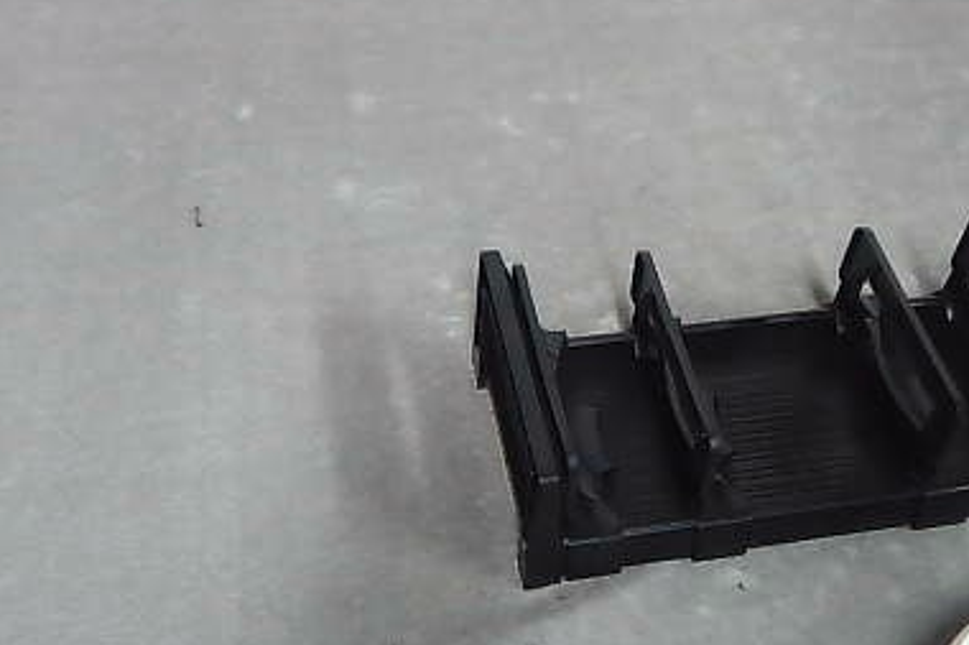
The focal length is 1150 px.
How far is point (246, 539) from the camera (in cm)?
47.8
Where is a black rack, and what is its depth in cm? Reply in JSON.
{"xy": [881, 409], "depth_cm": 51.6}
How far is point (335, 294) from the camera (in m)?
0.560
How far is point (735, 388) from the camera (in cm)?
52.7
